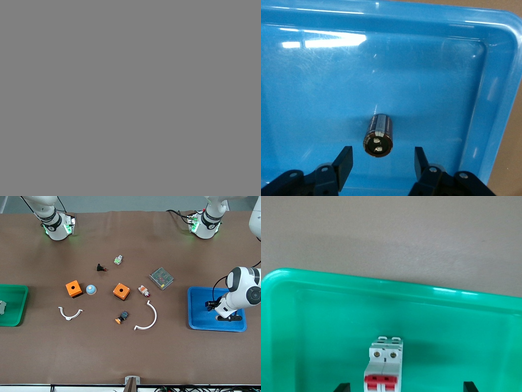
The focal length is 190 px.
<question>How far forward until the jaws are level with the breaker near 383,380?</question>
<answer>1.8 cm</answer>
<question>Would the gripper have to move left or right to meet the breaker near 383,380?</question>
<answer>left</answer>
